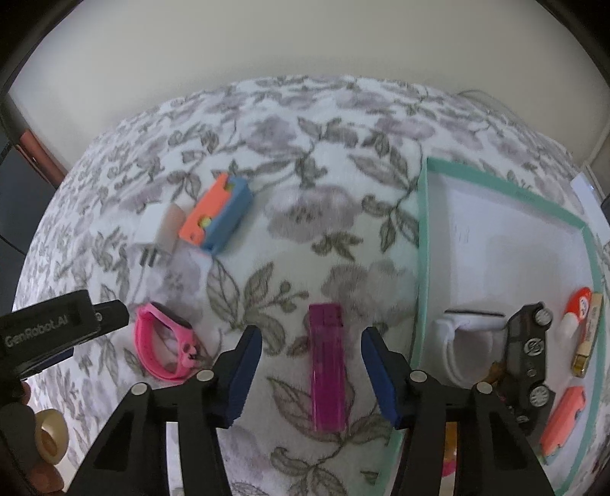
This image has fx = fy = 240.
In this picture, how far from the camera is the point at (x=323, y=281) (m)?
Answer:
That's 0.160 m.
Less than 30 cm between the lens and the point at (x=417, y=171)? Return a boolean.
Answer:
true
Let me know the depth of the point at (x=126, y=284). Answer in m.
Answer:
I'd estimate 0.180 m.
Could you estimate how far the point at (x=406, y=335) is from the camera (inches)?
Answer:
5.5 in.
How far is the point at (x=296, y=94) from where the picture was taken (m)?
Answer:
Roughly 0.269 m.
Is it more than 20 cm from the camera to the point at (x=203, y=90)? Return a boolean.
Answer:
true
